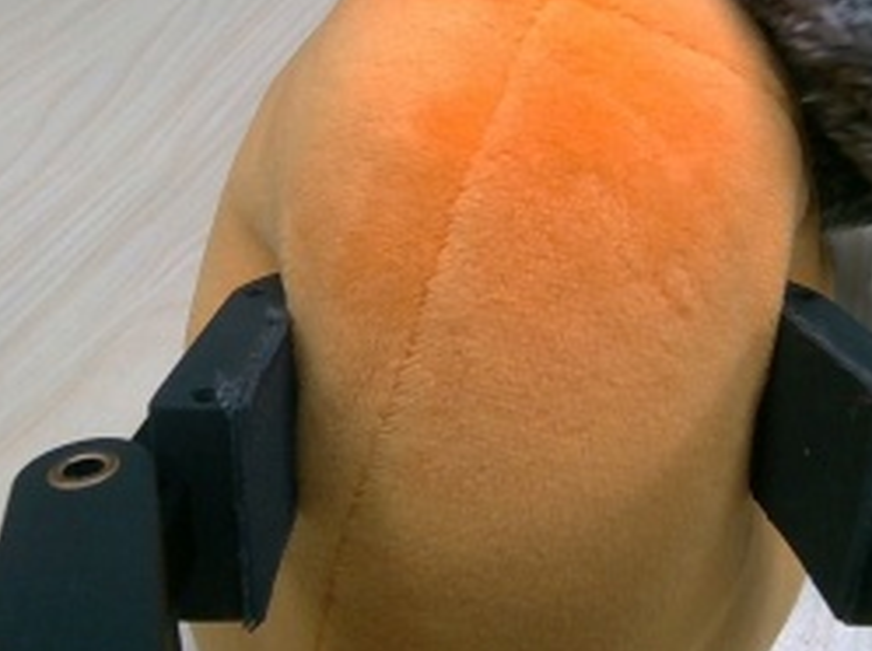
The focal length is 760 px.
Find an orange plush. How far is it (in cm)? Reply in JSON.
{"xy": [516, 190], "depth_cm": 7.6}
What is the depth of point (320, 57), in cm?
8.5
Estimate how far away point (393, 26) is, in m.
0.082
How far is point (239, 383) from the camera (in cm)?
7.1
